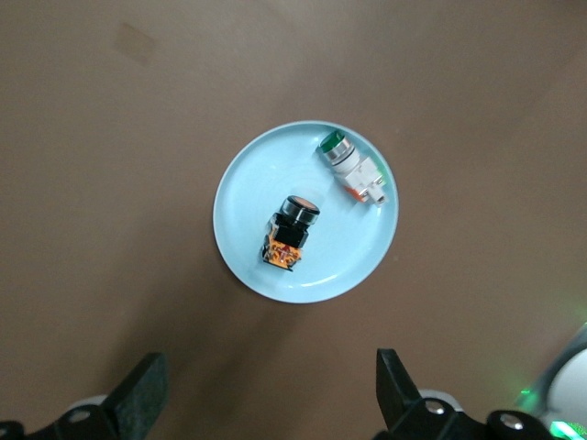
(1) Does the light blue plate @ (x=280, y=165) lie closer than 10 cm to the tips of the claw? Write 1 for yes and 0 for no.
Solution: 0
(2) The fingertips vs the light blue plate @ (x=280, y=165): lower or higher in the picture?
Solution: lower
